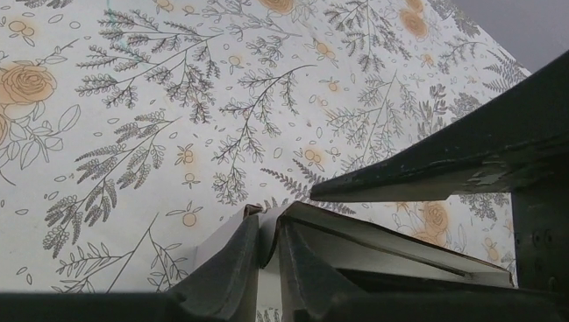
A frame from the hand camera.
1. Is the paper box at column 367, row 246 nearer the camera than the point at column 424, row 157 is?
no
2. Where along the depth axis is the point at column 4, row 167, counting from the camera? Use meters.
0.192 m
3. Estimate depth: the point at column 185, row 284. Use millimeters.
82 mm
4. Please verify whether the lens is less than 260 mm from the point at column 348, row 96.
no
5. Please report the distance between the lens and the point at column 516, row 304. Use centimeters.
3.3 cm
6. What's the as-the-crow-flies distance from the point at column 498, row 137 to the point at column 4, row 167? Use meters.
0.223 m
